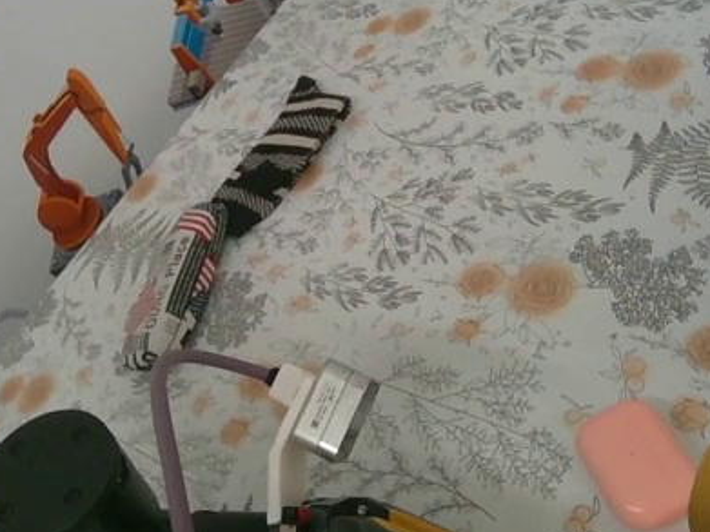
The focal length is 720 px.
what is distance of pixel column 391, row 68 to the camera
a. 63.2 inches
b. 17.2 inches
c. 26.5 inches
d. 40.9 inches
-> c
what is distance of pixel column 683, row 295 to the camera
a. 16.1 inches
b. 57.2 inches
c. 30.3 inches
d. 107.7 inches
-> a
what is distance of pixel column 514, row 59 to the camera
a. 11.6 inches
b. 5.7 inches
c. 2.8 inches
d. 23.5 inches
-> d
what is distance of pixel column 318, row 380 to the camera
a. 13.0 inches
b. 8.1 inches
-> a
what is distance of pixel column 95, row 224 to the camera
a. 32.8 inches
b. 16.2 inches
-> a
